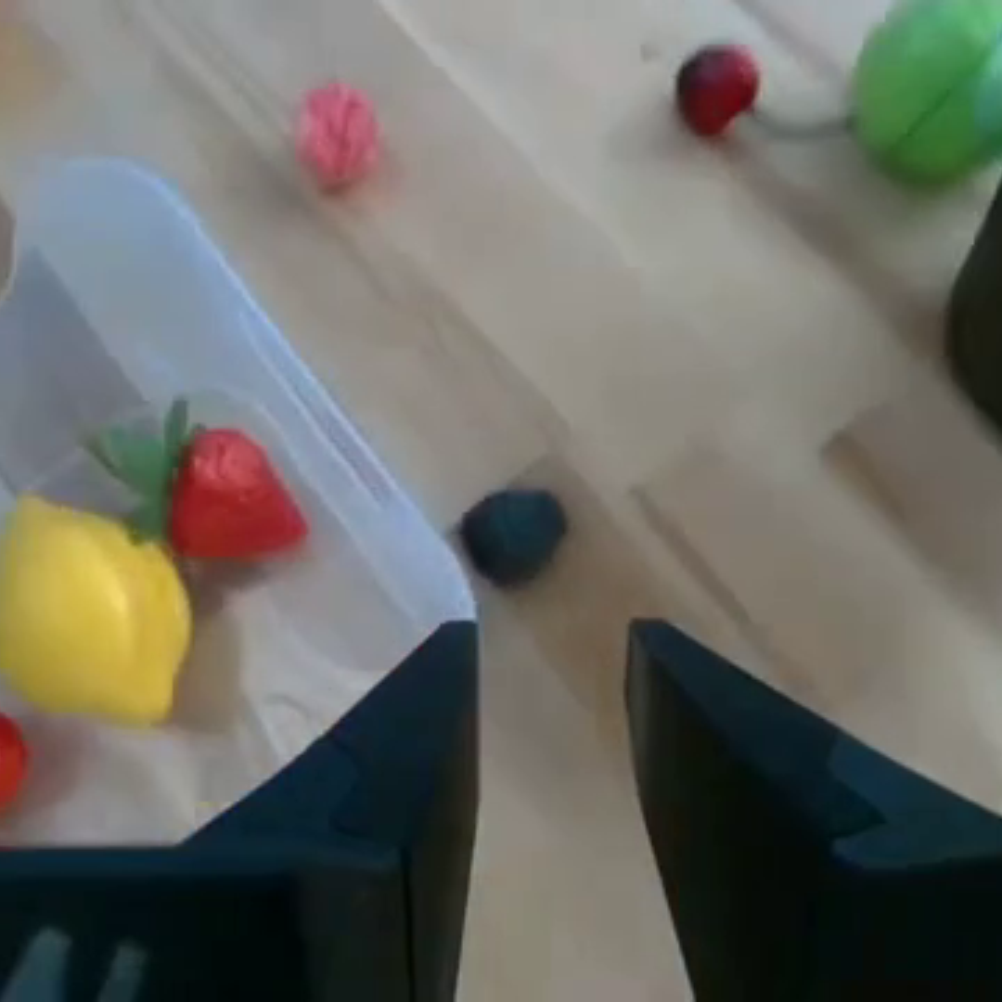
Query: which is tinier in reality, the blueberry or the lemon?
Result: blueberry
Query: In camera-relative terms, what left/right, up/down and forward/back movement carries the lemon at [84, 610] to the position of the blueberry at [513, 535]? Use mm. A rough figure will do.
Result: 94 right, 15 up and 31 forward
